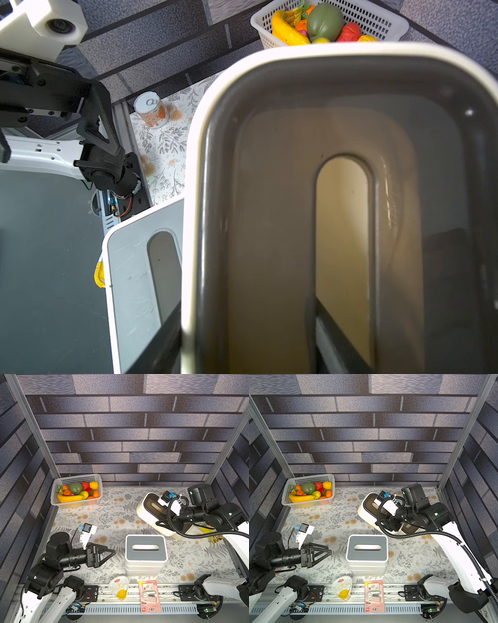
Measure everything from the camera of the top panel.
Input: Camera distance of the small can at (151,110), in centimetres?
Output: 56.8 centimetres
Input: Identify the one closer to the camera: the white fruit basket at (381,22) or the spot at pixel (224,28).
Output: The white fruit basket at (381,22)
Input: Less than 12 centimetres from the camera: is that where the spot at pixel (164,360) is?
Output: Yes
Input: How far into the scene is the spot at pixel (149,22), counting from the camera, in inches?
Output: 22.9 inches
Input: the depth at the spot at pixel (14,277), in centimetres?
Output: 48.0 centimetres
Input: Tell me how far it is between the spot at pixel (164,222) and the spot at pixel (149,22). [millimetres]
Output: 605 millimetres
